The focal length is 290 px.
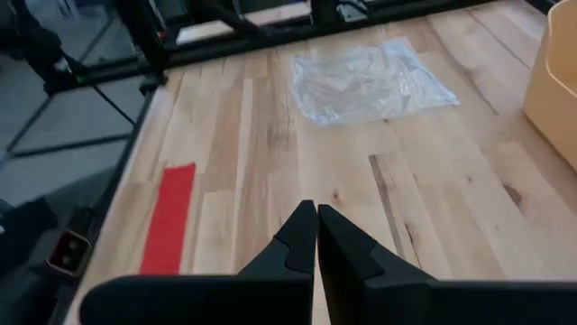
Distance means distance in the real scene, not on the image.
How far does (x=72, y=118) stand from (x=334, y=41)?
2.364 metres

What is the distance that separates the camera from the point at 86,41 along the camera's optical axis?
2959 millimetres

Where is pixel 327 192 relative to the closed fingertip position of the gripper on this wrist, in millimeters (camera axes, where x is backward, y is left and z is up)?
(-242, -35, -16)

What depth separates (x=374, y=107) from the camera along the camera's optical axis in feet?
1.394

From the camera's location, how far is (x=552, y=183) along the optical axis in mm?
304

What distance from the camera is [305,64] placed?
0.529m

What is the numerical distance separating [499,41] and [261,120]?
1.343 feet

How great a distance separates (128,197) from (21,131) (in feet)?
8.401

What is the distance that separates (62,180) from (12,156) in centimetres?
63.8

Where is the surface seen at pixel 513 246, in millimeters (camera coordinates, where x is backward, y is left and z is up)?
(-273, -212, -78)

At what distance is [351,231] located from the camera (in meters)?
0.080

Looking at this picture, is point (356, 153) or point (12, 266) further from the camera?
point (12, 266)

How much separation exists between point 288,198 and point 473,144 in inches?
9.27

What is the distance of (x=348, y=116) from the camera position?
42.5 centimetres

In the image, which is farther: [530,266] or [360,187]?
[360,187]

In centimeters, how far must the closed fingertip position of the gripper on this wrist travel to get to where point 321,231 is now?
2.1

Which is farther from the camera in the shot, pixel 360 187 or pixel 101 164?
pixel 101 164

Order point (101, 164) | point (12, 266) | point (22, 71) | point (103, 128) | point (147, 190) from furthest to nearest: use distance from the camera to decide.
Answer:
point (22, 71), point (103, 128), point (101, 164), point (12, 266), point (147, 190)

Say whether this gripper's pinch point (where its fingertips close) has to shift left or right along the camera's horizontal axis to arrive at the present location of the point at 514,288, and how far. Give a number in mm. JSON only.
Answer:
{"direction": "right", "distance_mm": 17}

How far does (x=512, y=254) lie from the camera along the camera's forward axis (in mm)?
269

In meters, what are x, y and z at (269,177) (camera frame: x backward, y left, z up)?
(-0.383, 0.027, -0.017)

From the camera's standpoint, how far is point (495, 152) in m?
0.341

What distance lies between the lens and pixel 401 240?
0.976 feet

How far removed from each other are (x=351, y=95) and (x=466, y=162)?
0.190 m

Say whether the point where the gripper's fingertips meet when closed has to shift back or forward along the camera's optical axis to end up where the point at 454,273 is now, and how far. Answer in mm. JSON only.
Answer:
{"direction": "forward", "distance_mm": 160}

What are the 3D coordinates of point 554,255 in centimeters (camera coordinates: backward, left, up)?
(-26.2, -24.1, -8.2)

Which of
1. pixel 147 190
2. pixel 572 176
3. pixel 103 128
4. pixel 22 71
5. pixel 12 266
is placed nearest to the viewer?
pixel 572 176
